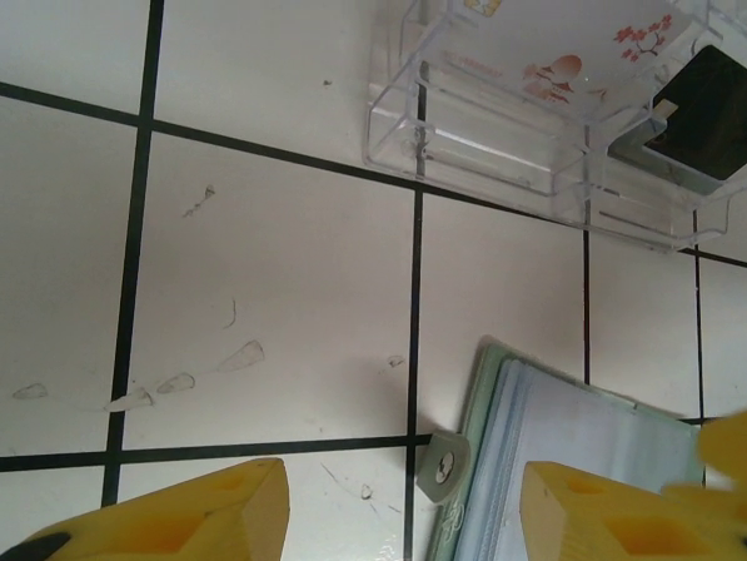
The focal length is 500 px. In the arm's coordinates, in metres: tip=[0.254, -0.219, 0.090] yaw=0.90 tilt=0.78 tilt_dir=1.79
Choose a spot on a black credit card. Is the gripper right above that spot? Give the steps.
Black credit card: pixel (715, 113)
Going straight down, the gripper lands at: (272, 430)
Offset right in the picture ≈ 0.169 m
Offset up in the picture ≈ 0.129 m
Picture right, in the arm's axes = (cos(yaw), sin(yaw)) = (cos(0.90), sin(0.90)) = (0.622, 0.783)
Picture up, in the arm's axes = (-sin(yaw), cos(yaw)) = (-0.783, 0.622)
Move = offset right * picture right + offset up * picture up = 0.169 * (0.622, 0.783) + 0.129 * (-0.783, 0.622) = (0.004, 0.213) m
New position = tip + move = (0.254, -0.219) + (0.004, 0.213) = (0.258, -0.006) m
Length of the move = sqrt(0.004^2 + 0.213^2) = 0.213 m
Lined up (within 0.02 m)? 0.213 >= 0.02, so no
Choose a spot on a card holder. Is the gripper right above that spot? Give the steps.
Card holder: pixel (501, 457)
Going straight down, the gripper lands at: (272, 430)
Offset right in the picture ≈ 0.090 m
Offset up in the picture ≈ -0.015 m
Picture right, in the arm's axes = (cos(yaw), sin(yaw)) = (cos(0.90), sin(0.90)) = (0.622, 0.783)
Picture up, in the arm's axes = (-sin(yaw), cos(yaw)) = (-0.783, 0.622)
Move = offset right * picture right + offset up * picture up = 0.090 * (0.622, 0.783) + (-0.015) * (-0.783, 0.622) = (0.068, 0.061) m
New position = tip + move = (0.254, -0.219) + (0.068, 0.061) = (0.322, -0.158) m
Length of the move = sqrt(0.068^2 + 0.061^2) = 0.091 m
Lined up (within 0.02 m)? 0.091 >= 0.02, so no
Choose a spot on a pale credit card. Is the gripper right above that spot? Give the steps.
Pale credit card: pixel (564, 63)
Going straight down, the gripper lands at: (272, 430)
Offset right in the picture ≈ 0.091 m
Offset up in the picture ≈ 0.133 m
Picture right, in the arm's axes = (cos(yaw), sin(yaw)) = (cos(0.90), sin(0.90)) = (0.622, 0.783)
Picture up, in the arm's axes = (-sin(yaw), cos(yaw)) = (-0.783, 0.622)
Move = offset right * picture right + offset up * picture up = 0.091 * (0.622, 0.783) + 0.133 * (-0.783, 0.622) = (-0.048, 0.154) m
New position = tip + move = (0.254, -0.219) + (-0.048, 0.154) = (0.206, -0.065) m
Length of the move = sqrt((-0.048)^2 + 0.154^2) = 0.161 m
Lined up (within 0.02 m)? 0.161 >= 0.02, so no
